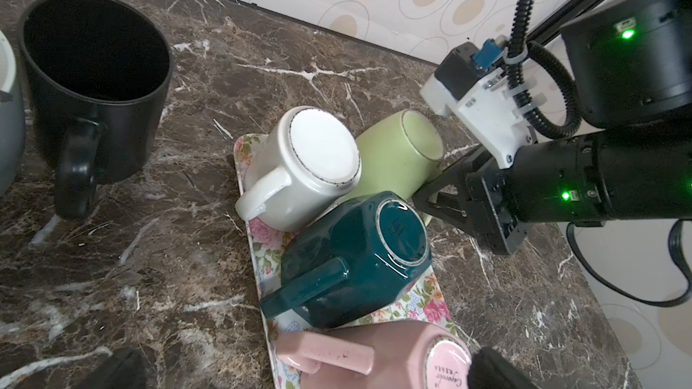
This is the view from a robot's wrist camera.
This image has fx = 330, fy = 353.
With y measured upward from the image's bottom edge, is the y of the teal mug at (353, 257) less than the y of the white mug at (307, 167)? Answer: yes
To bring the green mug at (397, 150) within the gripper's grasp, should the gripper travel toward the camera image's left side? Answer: no
